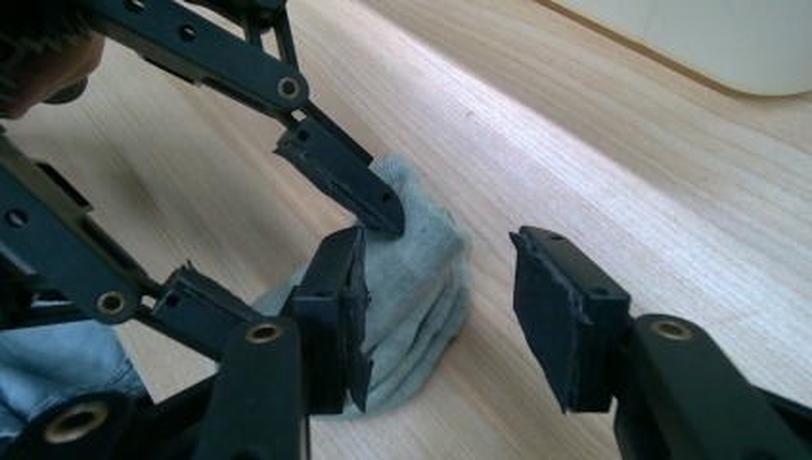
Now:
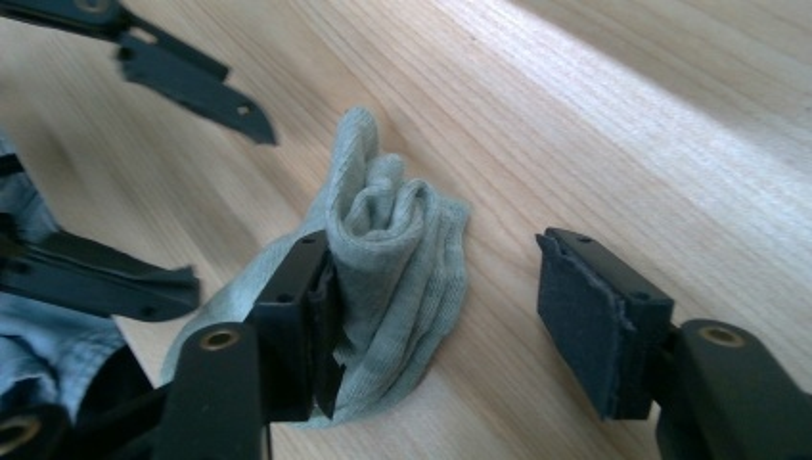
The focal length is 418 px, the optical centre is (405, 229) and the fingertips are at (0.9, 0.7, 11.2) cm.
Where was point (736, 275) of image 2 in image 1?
[670, 290]
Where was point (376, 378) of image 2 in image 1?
[393, 369]
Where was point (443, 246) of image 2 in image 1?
[456, 262]
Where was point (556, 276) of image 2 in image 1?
[527, 273]
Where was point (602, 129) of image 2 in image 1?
[568, 183]
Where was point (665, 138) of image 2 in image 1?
[613, 192]
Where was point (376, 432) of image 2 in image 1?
[381, 428]
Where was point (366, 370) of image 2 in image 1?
[385, 359]
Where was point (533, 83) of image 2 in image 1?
[516, 147]
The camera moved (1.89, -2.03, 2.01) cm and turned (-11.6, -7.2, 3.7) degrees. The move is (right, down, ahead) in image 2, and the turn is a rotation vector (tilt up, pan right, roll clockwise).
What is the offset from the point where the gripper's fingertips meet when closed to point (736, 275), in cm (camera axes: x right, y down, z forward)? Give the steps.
In image 1: (670, 290)
Lens distortion: small
Without the rotation = (670, 290) rotated by (11.6, 7.2, -3.7) degrees = (750, 186)
Disparity in y = 186 − 275 = -89 px
Pixels from centre = 186 − 229 = -43 px
Depth = (focal length × move down − pixels from centre × move ahead) / disparity = (418 × (-2.03) − (-43) × 2.01) / (-89) = (-848.54 − (-86.43)) / (-89) = -762.11 / (-89) = 8.6 cm
Right of the camera = (x − centre x) × depth / focal length = (736 − 405) × 8.6 / 418 = 6.8 cm
Down from the camera = (y − centre y) × depth / focal length = (275 − 229) × 8.6 / 418 = 0.9 cm
Offset = (right, down, depth) − fingertips = (6.8, 0.9, 8.6) − (0.9, 0.7, 11.2) = (5.9, 0.2, -2.6) cm
Is that point where the fingertips would close? no
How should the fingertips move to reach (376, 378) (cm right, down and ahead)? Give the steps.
In image 1: (393, 369)
Lens distortion: small
Without the rotation = (393, 369) rotated by (11.6, 7.2, -3.7) degrees = (451, 279)
Disparity in y = 279 − 378 = -99 px
Pixels from centre = 279 − 229 = 50 px
Depth = (focal length × move down − pixels from centre × move ahead) / disparity = (418 × (-2.03) − 50 × 2.01) / (-99) = (-848.54 − 100.5) / (-99) = -949.04 / (-99) = 9.6 cm
Right of the camera = (x − centre x) × depth / focal length = (376 − 405) × 9.6 / 418 = -0.7 cm
Down from the camera = (y − centre y) × depth / focal length = (378 − 229) × 9.6 / 418 = 3.4 cm
Offset = (right, down, depth) − fingertips = (-0.7, 3.4, 9.6) − (0.9, 0.7, 11.2) = (-1.6, 2.7, -1.6) cm
Is that point where the fingertips would close? no
